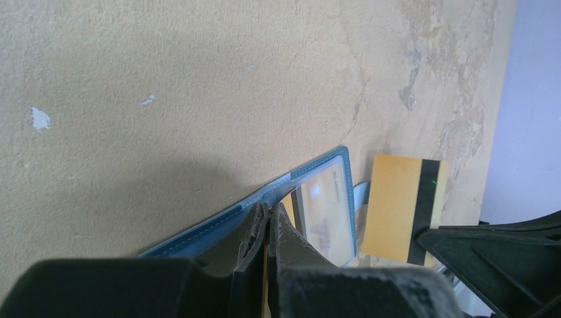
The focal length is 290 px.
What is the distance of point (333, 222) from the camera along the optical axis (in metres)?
0.216

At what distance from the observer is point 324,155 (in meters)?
0.202

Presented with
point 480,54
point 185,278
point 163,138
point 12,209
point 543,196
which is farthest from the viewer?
point 543,196

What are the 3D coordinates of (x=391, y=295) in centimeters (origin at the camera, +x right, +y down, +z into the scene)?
(1.1, 1.4, 3.0)

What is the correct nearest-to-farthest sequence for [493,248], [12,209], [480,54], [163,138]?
[12,209] → [163,138] → [493,248] → [480,54]

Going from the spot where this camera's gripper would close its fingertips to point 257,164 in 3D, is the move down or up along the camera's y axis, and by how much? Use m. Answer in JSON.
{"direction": "up", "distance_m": 0.023}

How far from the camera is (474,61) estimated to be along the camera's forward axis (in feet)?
1.234

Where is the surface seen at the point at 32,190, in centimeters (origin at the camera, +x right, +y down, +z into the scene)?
(-8.9, 1.0, 9.9)

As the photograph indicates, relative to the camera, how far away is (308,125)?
18.7 centimetres

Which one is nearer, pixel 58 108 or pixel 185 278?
pixel 185 278

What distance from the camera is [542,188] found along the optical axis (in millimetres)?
486

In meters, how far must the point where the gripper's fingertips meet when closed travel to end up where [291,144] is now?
0.049

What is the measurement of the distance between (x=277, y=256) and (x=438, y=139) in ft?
1.063

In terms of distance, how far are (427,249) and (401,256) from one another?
0.021m

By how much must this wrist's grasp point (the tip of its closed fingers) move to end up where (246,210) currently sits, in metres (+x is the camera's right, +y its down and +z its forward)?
(-0.014, 0.003, 0.016)

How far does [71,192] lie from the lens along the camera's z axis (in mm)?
107

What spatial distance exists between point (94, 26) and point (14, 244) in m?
0.083

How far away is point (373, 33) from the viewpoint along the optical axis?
0.216 metres

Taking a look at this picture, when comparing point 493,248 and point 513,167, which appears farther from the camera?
point 513,167

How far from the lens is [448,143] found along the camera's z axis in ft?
1.189

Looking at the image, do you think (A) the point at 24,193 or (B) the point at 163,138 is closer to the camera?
(A) the point at 24,193

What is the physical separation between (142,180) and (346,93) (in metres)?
0.148

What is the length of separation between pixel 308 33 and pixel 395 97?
120 millimetres

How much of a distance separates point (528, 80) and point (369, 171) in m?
0.442

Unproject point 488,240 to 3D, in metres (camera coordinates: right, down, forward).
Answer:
(0.146, 0.056, 0.201)

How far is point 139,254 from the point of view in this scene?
0.128 metres

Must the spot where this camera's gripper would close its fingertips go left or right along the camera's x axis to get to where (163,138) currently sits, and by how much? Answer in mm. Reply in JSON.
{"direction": "left", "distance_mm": 46}
